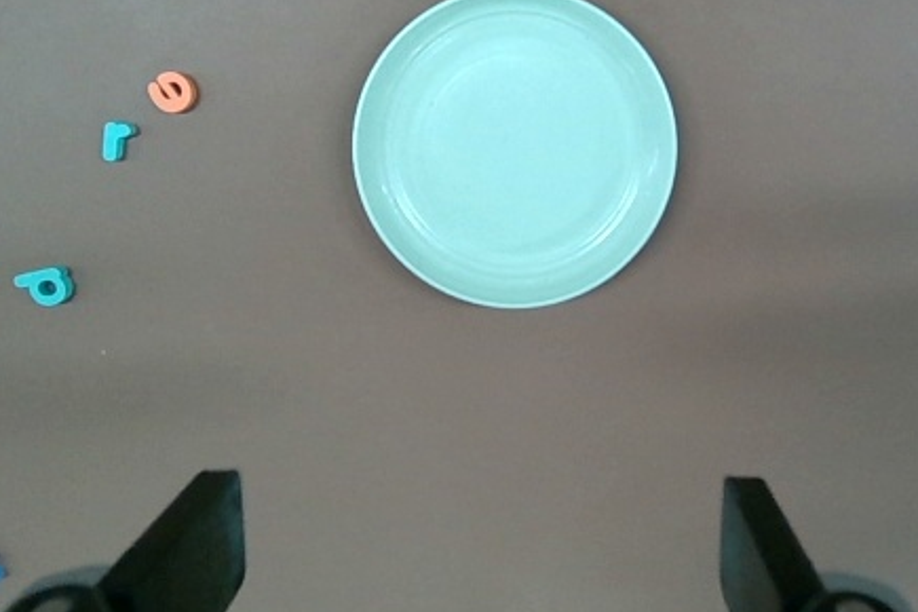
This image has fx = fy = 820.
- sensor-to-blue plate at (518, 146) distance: 522 millimetres
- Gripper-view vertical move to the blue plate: Up
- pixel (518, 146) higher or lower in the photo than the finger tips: Higher
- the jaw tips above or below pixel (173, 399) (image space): Below
